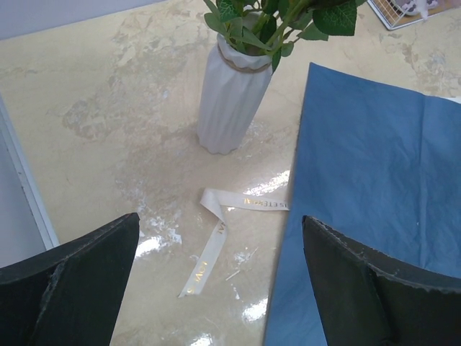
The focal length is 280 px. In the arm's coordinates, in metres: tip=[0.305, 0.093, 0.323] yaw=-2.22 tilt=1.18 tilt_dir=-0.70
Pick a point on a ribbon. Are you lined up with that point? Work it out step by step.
Ribbon: at (223, 223)
Spot straight below the gripper: (200, 255)
Error right in the picture ≈ 0.036 m
Error up in the picture ≈ 0.051 m
Picture right, in the arm's axes = (cos(yaw), sin(yaw)) = (cos(-2.22), sin(-2.22)) = (-0.605, -0.797)
Picture up, in the arm's axes = (-sin(yaw), cos(yaw)) = (0.797, -0.605)
Move = error right × picture right + error up × picture up = 0.036 × (-0.605, -0.797) + 0.051 × (0.797, -0.605) = (0.019, -0.060) m
New position = tip + move = (0.305, 0.093) + (0.019, -0.060) = (0.324, 0.033) m
Distance to move = √(0.019² + (-0.060)²) = 0.063 m
Lined up (within 0.02 m)? 0.063 ≥ 0.02, so no
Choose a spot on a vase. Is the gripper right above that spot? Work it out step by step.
Vase: at (230, 101)
Spot straight below the gripper: (200, 255)
Error right in the picture ≈ 0.022 m
Error up in the picture ≈ 0.164 m
Picture right, in the arm's axes = (cos(yaw), sin(yaw)) = (cos(-2.22), sin(-2.22)) = (-0.605, -0.797)
Picture up, in the arm's axes = (-sin(yaw), cos(yaw)) = (0.797, -0.605)
Move = error right × picture right + error up × picture up = 0.022 × (-0.605, -0.797) + 0.164 × (0.797, -0.605) = (0.117, -0.117) m
New position = tip + move = (0.305, 0.093) + (0.117, -0.117) = (0.422, -0.024) m
Distance to move = √(0.117² + (-0.117)²) = 0.165 m
Lined up (within 0.02 m)? 0.165 ≥ 0.02, so no
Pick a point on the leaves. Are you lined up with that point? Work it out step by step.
Leaves: at (271, 19)
Spot straight below the gripper: (200, 255)
Error right in the picture ≈ 0.045 m
Error up in the picture ≈ 0.185 m
Picture right, in the arm's axes = (cos(yaw), sin(yaw)) = (cos(-2.22), sin(-2.22)) = (-0.605, -0.797)
Picture up, in the arm's axes = (-sin(yaw), cos(yaw)) = (0.797, -0.605)
Move = error right × picture right + error up × picture up = 0.045 × (-0.605, -0.797) + 0.185 × (0.797, -0.605) = (0.120, -0.148) m
New position = tip + move = (0.305, 0.093) + (0.120, -0.148) = (0.425, -0.055) m
Distance to move = √(0.120² + (-0.148)²) = 0.191 m
Lined up (within 0.02 m)? 0.191 ≥ 0.02, so no
